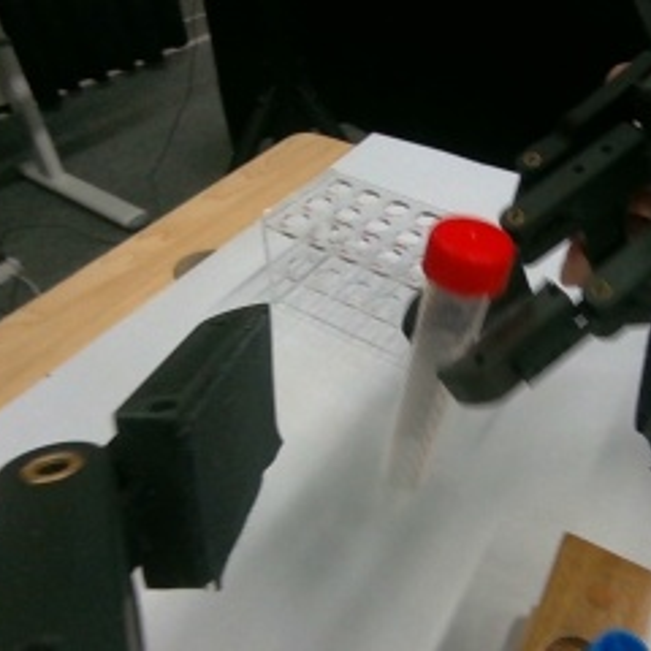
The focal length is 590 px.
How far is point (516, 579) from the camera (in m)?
0.292
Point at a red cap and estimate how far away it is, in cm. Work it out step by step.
Location: (470, 253)
Endpoints: (430, 243), (507, 269)
Span in the image = √((507 - 430)² + (269 - 243)²) = 81 px
Actual span ≈ 2.0 cm
Depth = focal length × actual span / span in the image = 590 × 2.0 / 81 = 14.6 cm
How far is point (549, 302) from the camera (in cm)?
15.9
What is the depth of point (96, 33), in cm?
216.4
